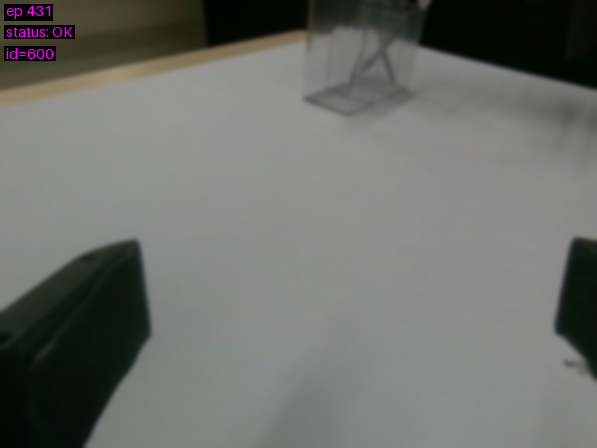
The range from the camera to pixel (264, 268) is 0.226 metres.
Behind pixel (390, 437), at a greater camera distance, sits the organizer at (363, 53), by 0.213 metres.
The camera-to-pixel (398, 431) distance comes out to 0.159 metres.
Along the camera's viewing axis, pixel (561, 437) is 0.161 metres out.
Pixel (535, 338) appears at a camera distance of 0.200 metres.
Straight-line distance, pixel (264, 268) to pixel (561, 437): 0.151 metres.
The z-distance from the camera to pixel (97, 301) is 0.071 metres.
